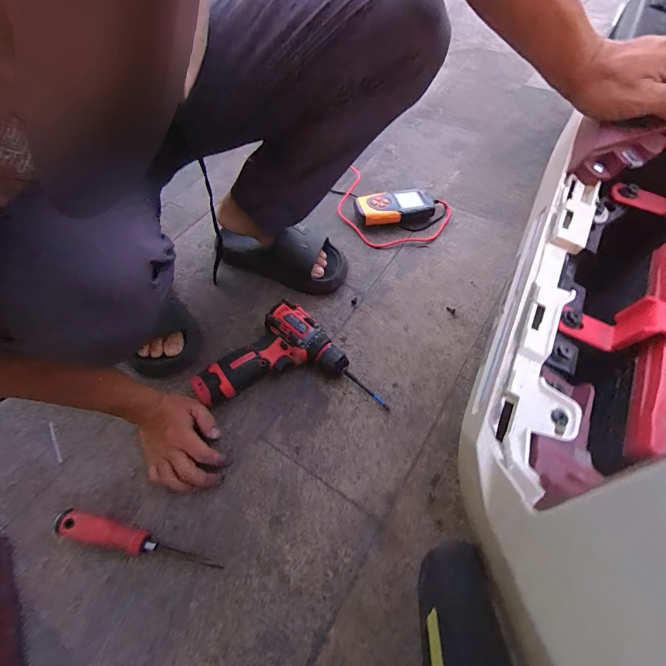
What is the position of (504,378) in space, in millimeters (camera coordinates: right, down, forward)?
(112, 30, 239)

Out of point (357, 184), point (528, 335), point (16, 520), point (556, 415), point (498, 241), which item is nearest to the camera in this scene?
point (556, 415)

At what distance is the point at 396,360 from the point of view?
1.868ft

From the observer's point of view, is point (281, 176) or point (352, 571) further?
point (281, 176)

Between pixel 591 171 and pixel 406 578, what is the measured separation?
458mm

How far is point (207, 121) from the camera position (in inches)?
19.29

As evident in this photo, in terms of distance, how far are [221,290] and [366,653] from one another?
0.55 m

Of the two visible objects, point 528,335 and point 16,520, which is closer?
point 528,335

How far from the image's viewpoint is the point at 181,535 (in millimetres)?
440

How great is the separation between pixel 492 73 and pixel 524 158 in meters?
0.36

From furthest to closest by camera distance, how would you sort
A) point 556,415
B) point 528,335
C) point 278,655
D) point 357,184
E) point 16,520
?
point 357,184
point 16,520
point 278,655
point 528,335
point 556,415

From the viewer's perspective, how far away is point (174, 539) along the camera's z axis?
0.44m

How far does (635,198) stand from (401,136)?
66.1 centimetres

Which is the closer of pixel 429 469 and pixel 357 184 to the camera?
pixel 429 469

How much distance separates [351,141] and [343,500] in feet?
1.52

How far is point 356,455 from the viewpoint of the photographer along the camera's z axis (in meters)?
0.50

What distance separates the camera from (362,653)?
1.265 feet

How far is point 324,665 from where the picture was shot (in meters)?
0.38

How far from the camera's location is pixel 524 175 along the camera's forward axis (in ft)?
2.63

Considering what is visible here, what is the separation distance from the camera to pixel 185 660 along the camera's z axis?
1.247ft

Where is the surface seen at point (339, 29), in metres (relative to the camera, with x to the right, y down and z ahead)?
(0.007, -0.317, 0.381)

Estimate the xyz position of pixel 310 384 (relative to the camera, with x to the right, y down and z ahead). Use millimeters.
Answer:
(-34, 78, 552)

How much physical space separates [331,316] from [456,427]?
259 mm
